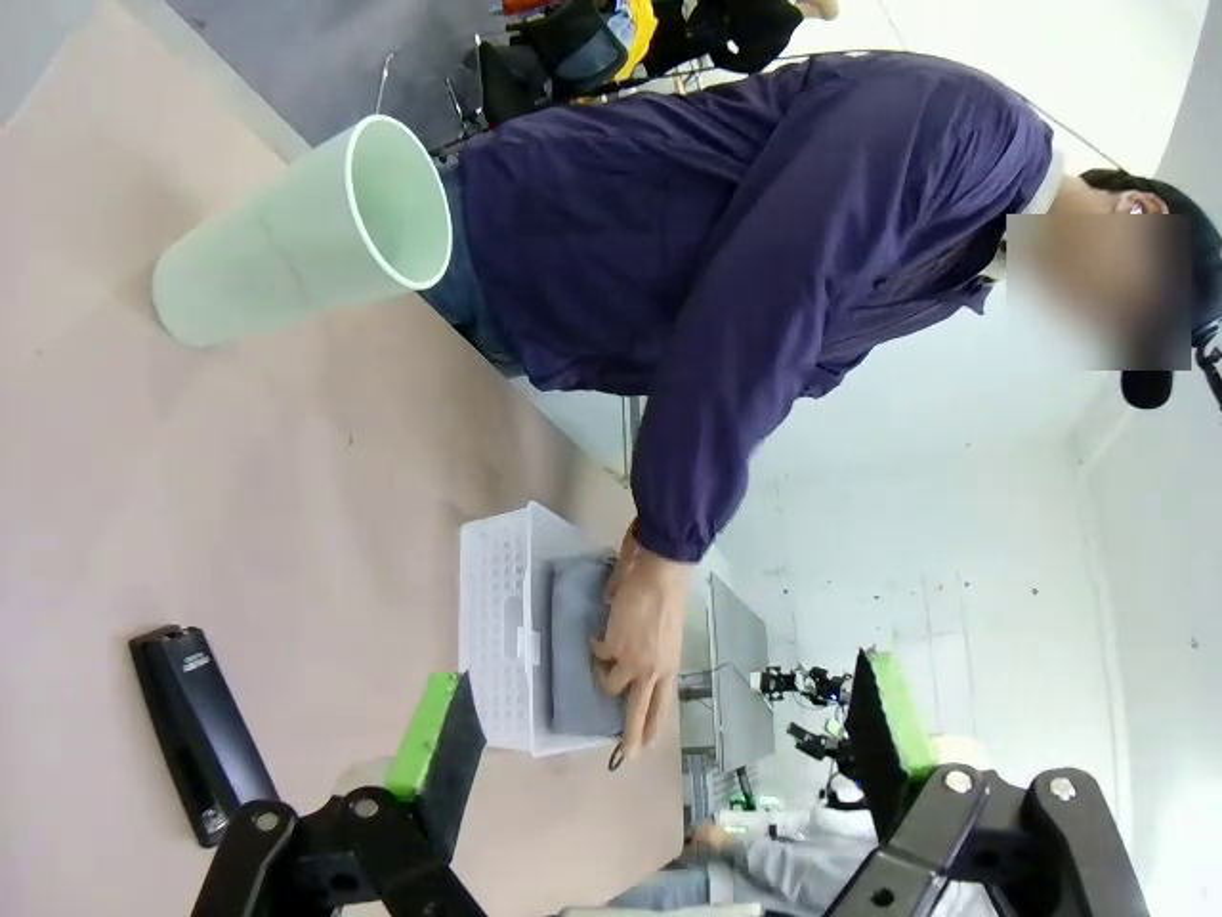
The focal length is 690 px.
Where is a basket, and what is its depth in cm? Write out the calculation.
Location: (506, 553)
Edges: (522, 509), (539, 755)
Size in pixels = √((539 - 522)² + (755 - 509)²) = 247 px
True size ≈ 20.7 cm
Depth = focal length × true size / size in pixels = 690 × 20.7 / 247 = 57.8 cm
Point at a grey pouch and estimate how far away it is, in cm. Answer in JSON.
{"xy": [583, 711], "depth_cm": 67.2}
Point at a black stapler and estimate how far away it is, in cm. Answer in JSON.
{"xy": [214, 763], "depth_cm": 27.0}
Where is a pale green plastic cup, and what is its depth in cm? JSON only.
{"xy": [350, 228], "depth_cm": 26.8}
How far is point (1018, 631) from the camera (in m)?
2.99
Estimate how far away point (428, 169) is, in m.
0.33
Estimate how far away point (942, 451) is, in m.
3.44
